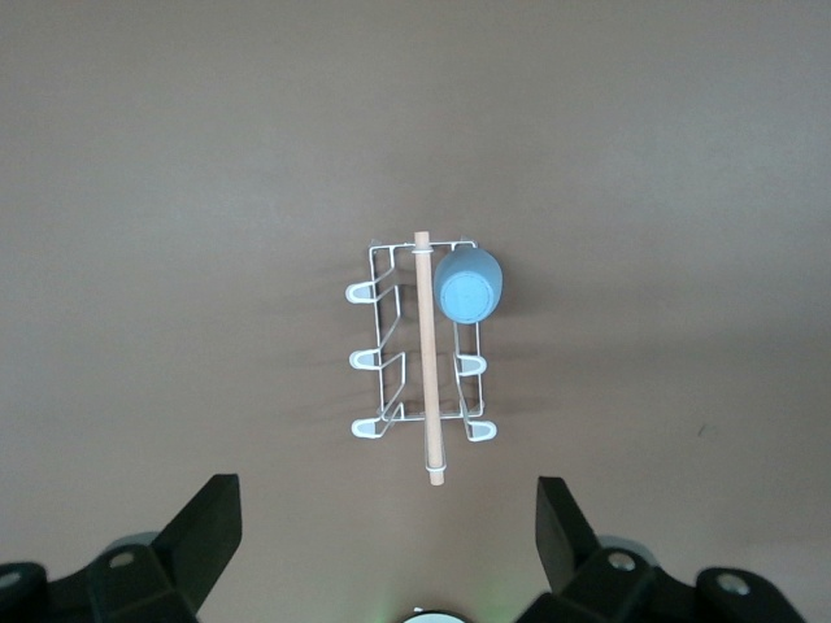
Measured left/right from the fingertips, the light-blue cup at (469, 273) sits 0.058 meters right.
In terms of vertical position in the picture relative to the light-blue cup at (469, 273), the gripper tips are further down.
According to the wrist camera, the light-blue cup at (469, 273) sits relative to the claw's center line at 0.076 meters up.
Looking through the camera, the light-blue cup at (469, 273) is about 0.486 meters away.
